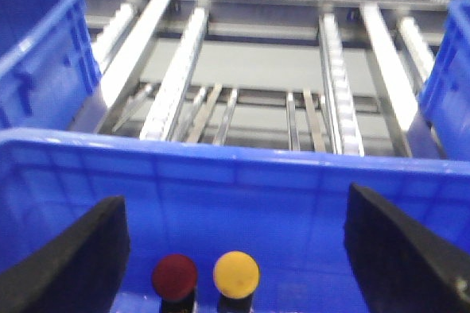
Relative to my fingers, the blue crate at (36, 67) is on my left.
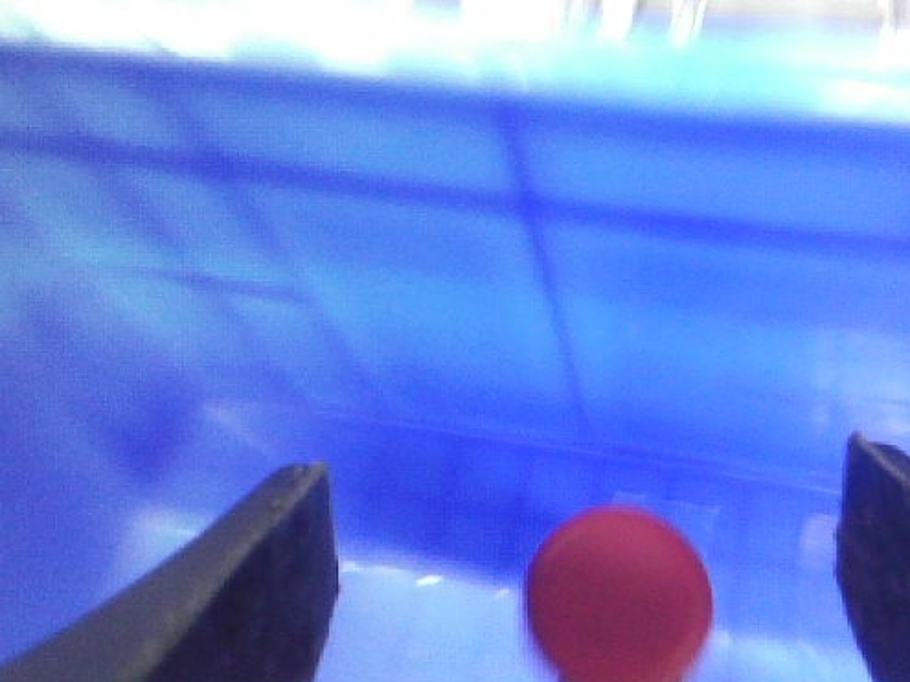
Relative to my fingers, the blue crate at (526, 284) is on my left.
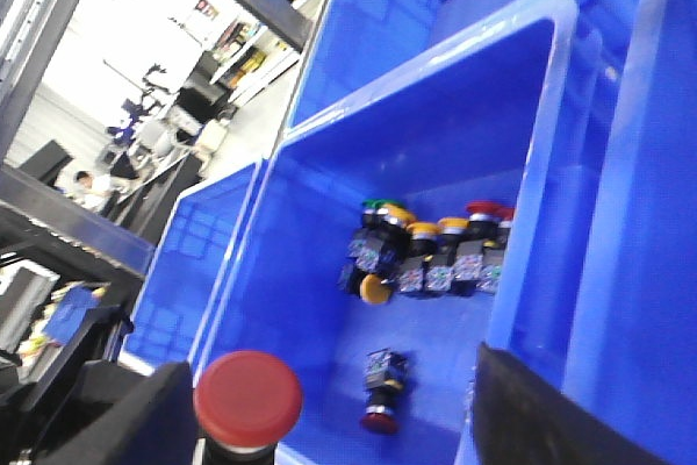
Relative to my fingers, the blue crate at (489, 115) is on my right.
